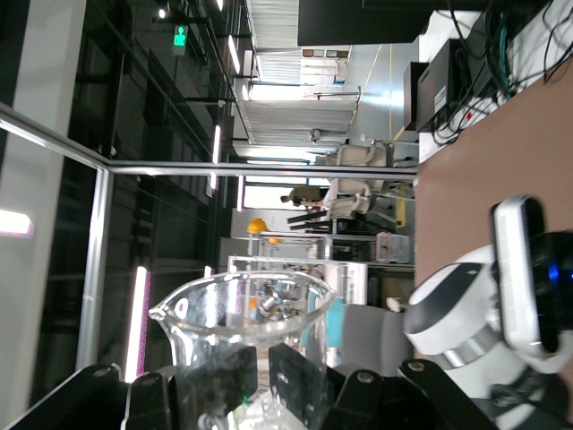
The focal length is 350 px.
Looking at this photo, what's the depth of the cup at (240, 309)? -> around 13.5 cm
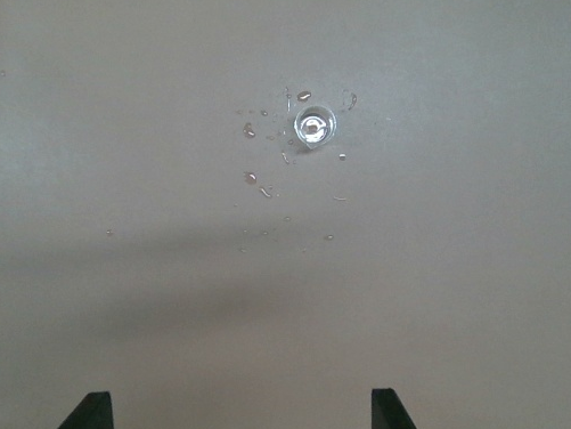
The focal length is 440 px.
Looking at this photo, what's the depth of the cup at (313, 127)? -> around 60.1 cm
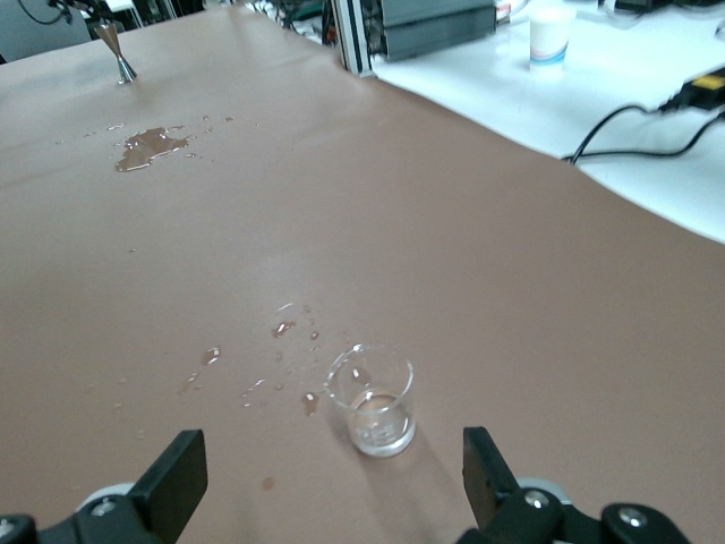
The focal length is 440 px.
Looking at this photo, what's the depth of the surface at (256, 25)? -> around 133.2 cm
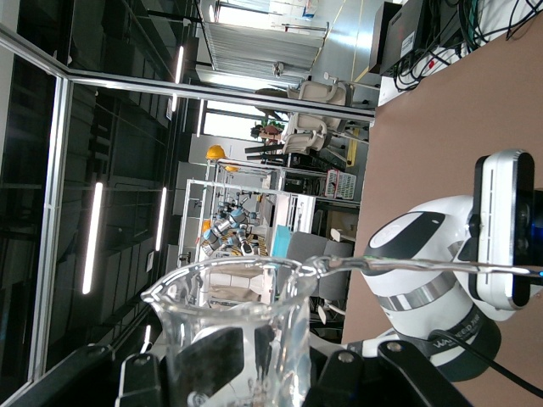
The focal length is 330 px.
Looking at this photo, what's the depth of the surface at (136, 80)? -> around 114.3 cm
